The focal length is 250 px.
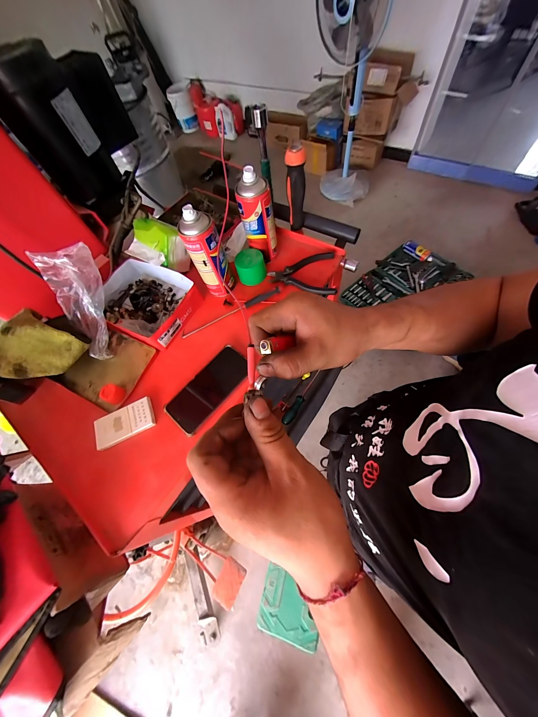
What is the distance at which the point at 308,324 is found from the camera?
8.41 inches

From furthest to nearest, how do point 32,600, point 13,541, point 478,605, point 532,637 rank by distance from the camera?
point 13,541, point 32,600, point 478,605, point 532,637

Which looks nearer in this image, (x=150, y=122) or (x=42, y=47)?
(x=42, y=47)

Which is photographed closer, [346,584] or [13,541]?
[346,584]

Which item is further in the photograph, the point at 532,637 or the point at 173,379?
the point at 173,379

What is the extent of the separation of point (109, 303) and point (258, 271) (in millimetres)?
354

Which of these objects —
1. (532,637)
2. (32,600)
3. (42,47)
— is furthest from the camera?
(42,47)

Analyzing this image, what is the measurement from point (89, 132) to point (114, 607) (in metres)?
1.84

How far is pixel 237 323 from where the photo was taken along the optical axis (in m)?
0.51

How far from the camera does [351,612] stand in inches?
6.10

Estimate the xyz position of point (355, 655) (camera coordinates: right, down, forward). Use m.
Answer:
(0.054, 0.184, 0.152)

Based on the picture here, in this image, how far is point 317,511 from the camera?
160mm

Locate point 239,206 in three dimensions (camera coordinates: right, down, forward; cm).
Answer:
(-5.5, -28.7, 46.4)

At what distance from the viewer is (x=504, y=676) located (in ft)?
0.45

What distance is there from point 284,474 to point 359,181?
2817mm

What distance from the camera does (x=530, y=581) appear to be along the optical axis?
5.39 inches

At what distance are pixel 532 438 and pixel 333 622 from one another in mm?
174

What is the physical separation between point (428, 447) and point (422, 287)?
5.188 feet

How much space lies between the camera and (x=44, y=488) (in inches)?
17.92

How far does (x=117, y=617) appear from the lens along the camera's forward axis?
71.1 centimetres

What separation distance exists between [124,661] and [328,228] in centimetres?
187.3

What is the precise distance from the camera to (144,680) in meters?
1.04

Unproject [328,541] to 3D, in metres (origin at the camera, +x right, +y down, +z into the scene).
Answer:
(0.038, 0.117, 0.157)
